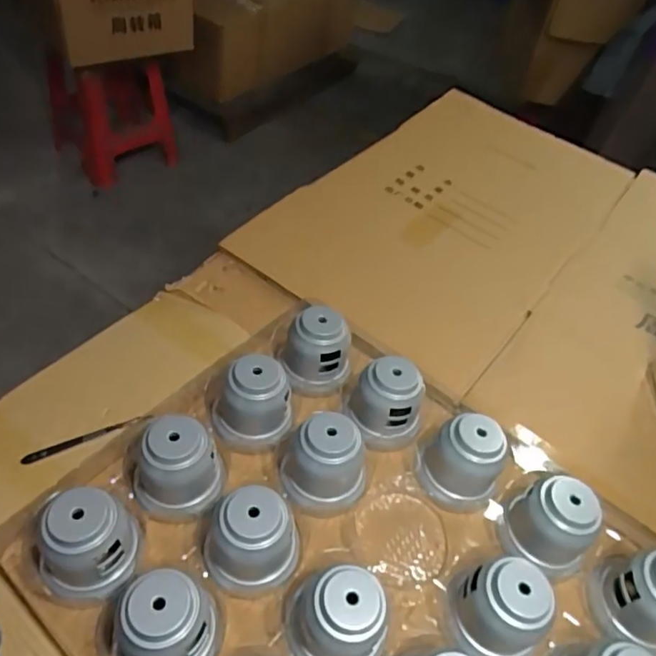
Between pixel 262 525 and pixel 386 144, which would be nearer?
pixel 262 525

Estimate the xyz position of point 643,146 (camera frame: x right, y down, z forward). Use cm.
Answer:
(90.8, -52.0, 168.9)

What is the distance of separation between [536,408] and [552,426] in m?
0.030

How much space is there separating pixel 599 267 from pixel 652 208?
0.195 m

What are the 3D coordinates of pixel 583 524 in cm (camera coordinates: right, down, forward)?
(23.8, 18.4, 53.3)

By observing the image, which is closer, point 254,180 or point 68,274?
point 68,274

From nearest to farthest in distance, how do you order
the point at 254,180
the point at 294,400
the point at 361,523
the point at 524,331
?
the point at 361,523, the point at 294,400, the point at 524,331, the point at 254,180

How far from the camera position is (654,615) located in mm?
508

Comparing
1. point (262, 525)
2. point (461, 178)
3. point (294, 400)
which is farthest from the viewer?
point (461, 178)

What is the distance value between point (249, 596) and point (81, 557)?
15.4 cm

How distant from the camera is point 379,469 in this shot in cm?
60.8

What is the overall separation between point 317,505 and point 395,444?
11.9 centimetres

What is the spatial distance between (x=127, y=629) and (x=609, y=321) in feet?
2.390

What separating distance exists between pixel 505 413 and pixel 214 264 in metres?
0.445

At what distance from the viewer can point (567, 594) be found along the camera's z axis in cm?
55.6

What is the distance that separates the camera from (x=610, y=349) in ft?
2.613

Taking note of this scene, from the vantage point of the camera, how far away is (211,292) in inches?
31.09

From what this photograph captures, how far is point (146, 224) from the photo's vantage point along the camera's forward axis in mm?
2077

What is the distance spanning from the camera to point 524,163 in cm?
105.1

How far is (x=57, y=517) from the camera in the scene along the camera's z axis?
1.533ft

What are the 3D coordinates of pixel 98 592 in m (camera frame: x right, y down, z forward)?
(-0.204, 0.234, 0.498)

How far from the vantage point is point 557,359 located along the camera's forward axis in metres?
0.781

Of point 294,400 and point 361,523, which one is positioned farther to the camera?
point 294,400
